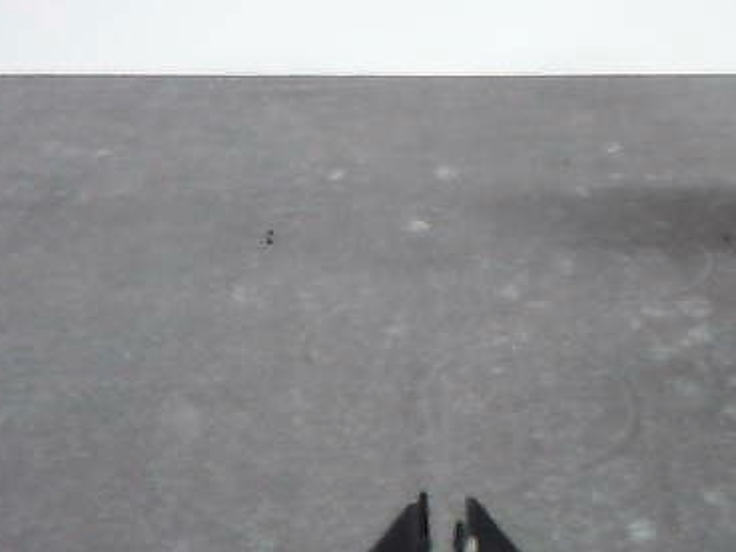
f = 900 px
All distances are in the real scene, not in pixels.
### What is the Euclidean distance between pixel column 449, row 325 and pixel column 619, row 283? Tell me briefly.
Close to 0.090 metres.

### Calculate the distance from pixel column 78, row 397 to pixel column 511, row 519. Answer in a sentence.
The distance is about 0.174 metres.

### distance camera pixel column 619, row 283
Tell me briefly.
Maybe 0.422 metres.

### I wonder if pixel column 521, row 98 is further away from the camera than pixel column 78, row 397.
Yes.

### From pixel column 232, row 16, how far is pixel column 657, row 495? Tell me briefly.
roughly 0.524 metres

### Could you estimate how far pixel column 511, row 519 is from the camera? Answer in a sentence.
Pixel column 511, row 519 sits about 0.289 metres away.

